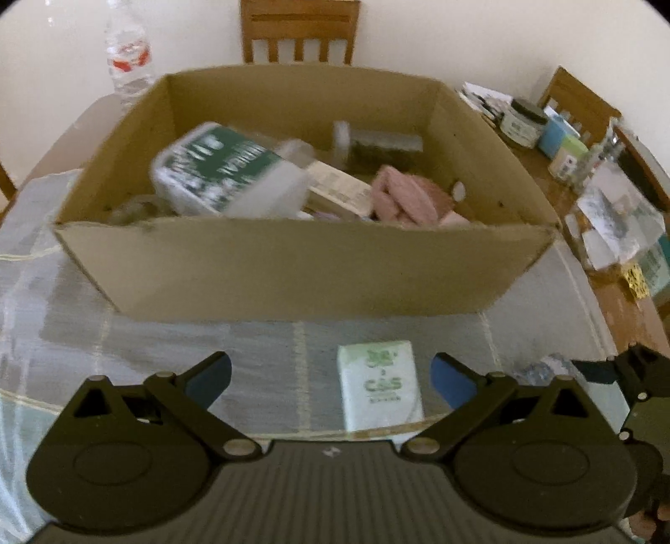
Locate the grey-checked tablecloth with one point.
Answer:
(168, 347)

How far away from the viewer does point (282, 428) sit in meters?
0.173

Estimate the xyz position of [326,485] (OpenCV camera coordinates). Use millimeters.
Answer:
(-1, 37, 48)

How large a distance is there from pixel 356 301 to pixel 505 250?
9.3 centimetres

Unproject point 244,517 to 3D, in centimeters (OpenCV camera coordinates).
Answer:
(-1.4, 3.8, 3.9)

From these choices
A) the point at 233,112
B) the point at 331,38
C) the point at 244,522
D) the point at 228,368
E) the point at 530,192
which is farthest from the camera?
the point at 331,38

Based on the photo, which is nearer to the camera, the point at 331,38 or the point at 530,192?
the point at 530,192

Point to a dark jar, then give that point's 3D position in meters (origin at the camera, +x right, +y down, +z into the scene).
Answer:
(385,147), at (0.053, -0.134, 0.286)

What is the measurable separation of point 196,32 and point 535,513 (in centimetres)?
121.0

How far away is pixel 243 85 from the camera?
0.249 meters

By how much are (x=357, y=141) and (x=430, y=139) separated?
0.298 ft

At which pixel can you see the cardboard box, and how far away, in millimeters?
(293, 272), 153 millimeters

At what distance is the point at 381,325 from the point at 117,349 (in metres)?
0.194

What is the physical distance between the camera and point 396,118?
29.5 cm

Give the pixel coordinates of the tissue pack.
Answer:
[378,387]

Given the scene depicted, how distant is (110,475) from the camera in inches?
1.60

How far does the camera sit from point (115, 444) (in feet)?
0.164

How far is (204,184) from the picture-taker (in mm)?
152

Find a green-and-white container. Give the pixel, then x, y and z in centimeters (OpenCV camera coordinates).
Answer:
(226, 172), at (-5.8, -6.1, 15.9)

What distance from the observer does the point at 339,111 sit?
0.932 feet

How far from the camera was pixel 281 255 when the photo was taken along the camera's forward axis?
5.53 inches

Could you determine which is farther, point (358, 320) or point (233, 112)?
point (233, 112)
